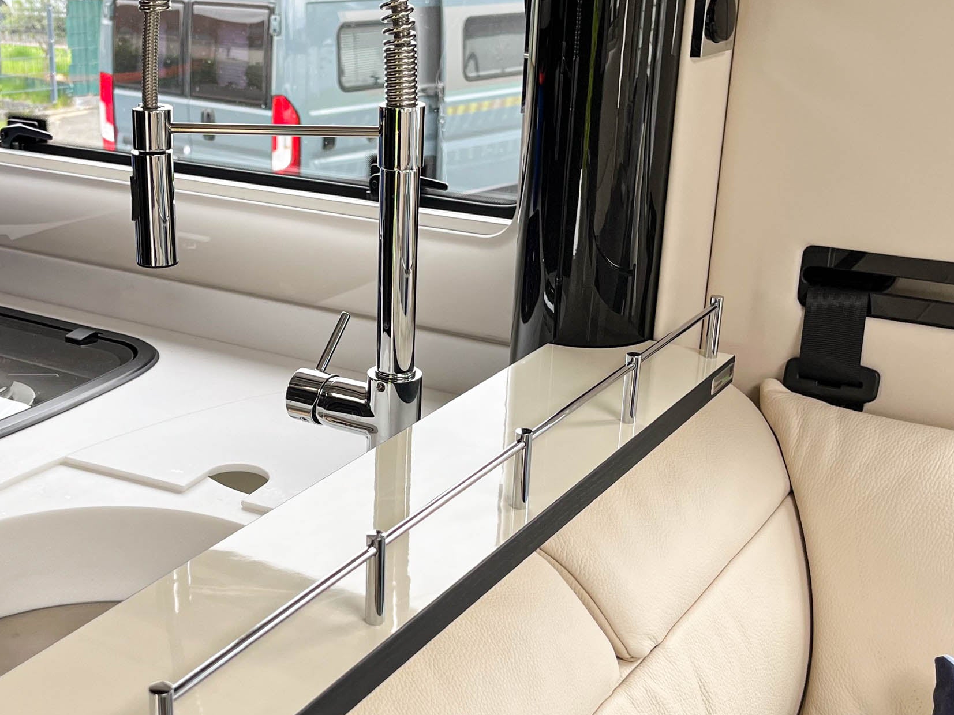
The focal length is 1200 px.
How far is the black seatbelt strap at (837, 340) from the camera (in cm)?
143.3
